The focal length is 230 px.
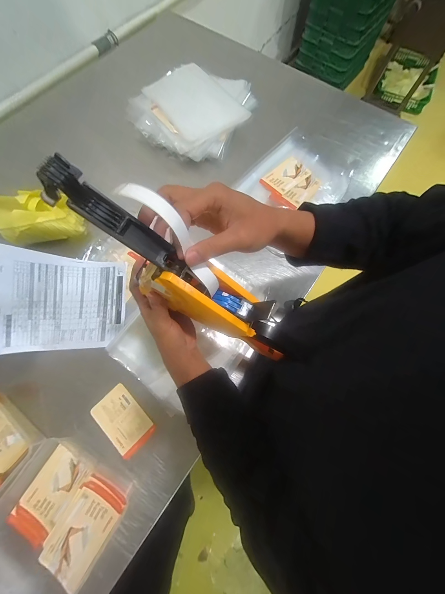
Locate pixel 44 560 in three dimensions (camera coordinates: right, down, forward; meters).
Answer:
(-0.308, 0.455, 0.401)

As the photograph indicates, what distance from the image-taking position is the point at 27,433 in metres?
0.454

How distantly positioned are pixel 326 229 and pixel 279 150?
490mm

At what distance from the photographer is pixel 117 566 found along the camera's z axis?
423 mm

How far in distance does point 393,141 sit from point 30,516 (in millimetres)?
1282

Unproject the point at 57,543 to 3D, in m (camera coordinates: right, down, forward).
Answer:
(-0.292, 0.437, 0.411)

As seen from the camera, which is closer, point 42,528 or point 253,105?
point 42,528

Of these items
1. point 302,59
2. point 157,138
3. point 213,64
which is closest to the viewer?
point 157,138

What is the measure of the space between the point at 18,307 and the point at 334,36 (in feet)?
8.213

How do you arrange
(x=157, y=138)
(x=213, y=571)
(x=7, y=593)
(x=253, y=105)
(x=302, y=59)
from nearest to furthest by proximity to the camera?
(x=7, y=593), (x=157, y=138), (x=253, y=105), (x=213, y=571), (x=302, y=59)

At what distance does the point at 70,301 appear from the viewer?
561 millimetres

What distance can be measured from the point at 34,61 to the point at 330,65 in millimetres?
2119

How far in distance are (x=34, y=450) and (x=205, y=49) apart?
4.589 feet

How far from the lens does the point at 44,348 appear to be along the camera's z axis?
529mm

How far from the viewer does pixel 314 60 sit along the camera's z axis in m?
1.851

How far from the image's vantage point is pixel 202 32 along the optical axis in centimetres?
89.0

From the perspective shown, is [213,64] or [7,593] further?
[213,64]

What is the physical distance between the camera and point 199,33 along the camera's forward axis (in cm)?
89.8

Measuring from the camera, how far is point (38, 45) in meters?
0.792

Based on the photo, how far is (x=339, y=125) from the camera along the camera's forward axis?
0.735m

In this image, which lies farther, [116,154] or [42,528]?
[116,154]

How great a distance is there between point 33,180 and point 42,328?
0.432 metres

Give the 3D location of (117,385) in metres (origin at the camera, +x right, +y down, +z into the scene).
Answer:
(-0.233, 0.196, 0.511)
